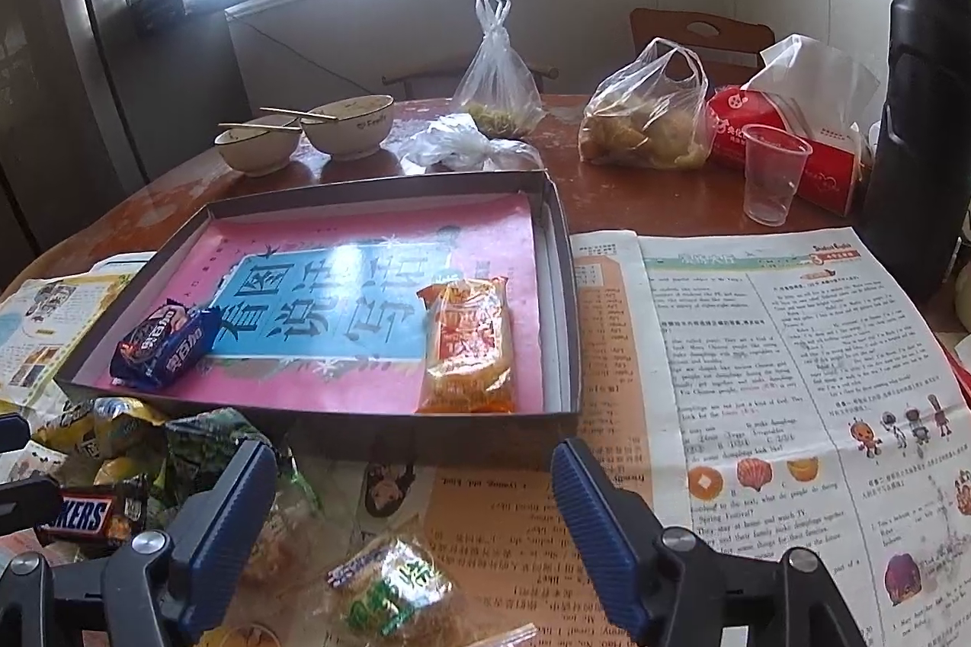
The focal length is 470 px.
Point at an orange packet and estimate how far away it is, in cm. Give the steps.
Position in the image: (470, 362)
Opposite edges: (426, 346), (510, 344)
Span in pixels = √((510 − 426)² + (346 − 344)²) = 84 px
Actual span ≈ 3.9 cm
Depth = focal length × actual span / span in pixels = 470 × 3.9 / 84 = 21.8 cm
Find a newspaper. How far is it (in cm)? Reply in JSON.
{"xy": [784, 389], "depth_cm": 19.3}
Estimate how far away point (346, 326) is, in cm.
27.2
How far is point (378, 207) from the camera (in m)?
0.371
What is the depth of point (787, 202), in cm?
29.0
